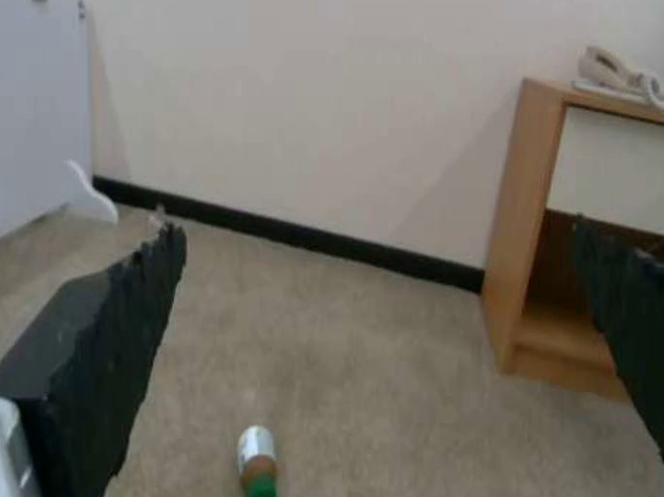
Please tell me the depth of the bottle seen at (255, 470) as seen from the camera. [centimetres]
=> Maybe 62 centimeters.
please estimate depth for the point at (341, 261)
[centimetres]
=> I'd estimate 129 centimeters.
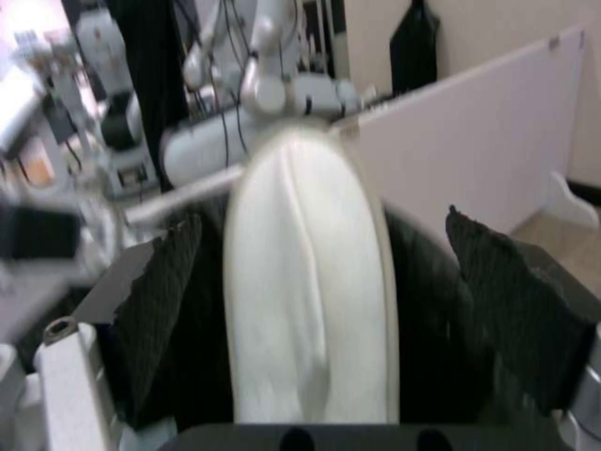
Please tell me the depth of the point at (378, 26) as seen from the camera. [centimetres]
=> Maybe 162 centimeters.
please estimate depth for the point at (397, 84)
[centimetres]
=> I'd estimate 151 centimeters.
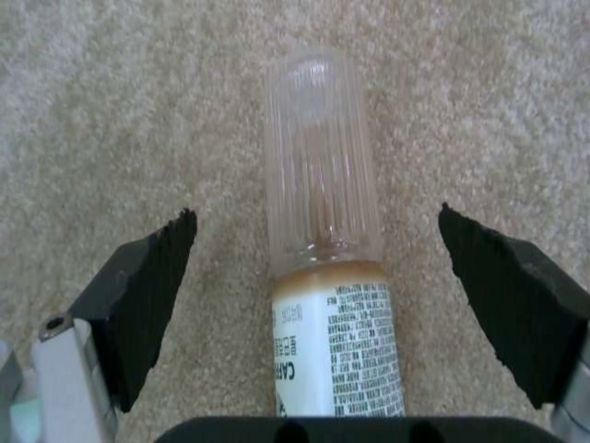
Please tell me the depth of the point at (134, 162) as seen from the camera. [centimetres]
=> Maybe 19 centimeters.
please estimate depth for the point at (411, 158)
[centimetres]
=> I'd estimate 17 centimeters.
